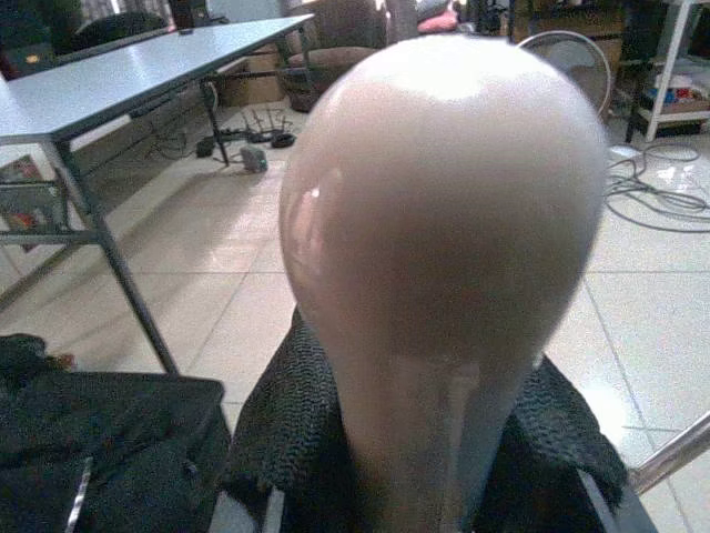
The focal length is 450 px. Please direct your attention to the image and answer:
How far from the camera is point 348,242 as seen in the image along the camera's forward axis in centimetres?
6.0

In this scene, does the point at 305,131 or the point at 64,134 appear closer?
the point at 305,131

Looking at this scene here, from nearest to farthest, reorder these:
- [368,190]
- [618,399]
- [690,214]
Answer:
[368,190] < [618,399] < [690,214]

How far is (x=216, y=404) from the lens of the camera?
77.3cm

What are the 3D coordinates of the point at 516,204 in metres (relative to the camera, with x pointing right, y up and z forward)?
(0.020, 0.008, 0.056)

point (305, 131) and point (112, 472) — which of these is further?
point (112, 472)

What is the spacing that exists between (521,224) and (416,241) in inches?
0.53

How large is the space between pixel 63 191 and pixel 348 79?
995mm

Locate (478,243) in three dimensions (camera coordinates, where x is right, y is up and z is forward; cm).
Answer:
(1.5, 0.3, 5.7)

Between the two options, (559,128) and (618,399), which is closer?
(559,128)

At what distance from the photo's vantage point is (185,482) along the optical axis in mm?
626

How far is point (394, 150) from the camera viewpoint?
0.057 meters

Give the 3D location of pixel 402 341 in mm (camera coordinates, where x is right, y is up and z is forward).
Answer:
(6, -10, 61)

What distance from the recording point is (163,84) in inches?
38.16

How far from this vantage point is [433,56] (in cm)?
6.0

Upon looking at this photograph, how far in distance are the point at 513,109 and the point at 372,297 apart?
3.1 centimetres

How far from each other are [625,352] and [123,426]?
3.351ft

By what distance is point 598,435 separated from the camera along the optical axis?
6.9cm

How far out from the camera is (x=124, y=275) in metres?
0.910

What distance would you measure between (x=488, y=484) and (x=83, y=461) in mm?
674

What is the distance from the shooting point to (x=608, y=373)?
3.226ft

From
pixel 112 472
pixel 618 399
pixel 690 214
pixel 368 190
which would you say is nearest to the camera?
pixel 368 190

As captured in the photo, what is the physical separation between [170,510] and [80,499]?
107mm
